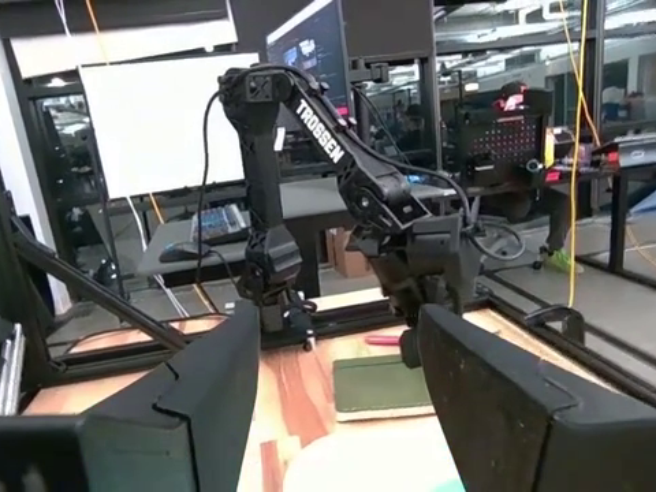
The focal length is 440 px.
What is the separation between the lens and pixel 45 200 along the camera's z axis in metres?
3.106

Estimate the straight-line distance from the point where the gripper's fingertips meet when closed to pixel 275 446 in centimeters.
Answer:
41.9

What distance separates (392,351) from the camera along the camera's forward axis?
646 millimetres

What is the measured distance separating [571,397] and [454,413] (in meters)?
0.028

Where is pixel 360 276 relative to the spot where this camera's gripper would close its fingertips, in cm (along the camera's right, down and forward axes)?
(23.5, 21.6, 328.1)

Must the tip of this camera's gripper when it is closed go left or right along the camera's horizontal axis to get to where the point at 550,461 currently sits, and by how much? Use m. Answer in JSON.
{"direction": "right", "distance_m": 0.025}

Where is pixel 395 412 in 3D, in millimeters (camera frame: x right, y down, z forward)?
(75, 186, 499)

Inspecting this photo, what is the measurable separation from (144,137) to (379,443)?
2.810 metres

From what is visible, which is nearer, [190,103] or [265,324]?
[265,324]

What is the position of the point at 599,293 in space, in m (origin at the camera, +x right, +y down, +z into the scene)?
(1.659, 0.289, 2.783)

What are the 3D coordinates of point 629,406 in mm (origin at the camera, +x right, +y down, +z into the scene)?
(41, 22, 63)

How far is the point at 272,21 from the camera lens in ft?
9.756

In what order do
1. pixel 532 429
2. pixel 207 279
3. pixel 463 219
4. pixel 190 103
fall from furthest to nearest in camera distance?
pixel 190 103 > pixel 207 279 > pixel 463 219 > pixel 532 429

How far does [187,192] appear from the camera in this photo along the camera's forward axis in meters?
3.129

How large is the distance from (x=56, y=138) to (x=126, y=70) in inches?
37.44

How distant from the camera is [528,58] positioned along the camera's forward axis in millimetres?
3908

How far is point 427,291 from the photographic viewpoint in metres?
0.527

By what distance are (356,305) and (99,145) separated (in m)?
2.571

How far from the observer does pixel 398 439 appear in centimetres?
45.2

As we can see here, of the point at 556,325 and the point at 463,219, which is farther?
the point at 556,325

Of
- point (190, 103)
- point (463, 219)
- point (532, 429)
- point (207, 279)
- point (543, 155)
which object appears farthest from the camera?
point (190, 103)

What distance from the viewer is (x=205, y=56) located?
282.0cm

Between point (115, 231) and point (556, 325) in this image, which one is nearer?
point (556, 325)

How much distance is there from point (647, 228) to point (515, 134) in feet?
7.908

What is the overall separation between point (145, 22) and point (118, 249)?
5.322 ft

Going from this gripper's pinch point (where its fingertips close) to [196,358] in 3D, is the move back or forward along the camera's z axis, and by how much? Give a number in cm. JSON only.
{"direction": "back", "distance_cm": 3.7}

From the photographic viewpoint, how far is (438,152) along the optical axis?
3.713 m
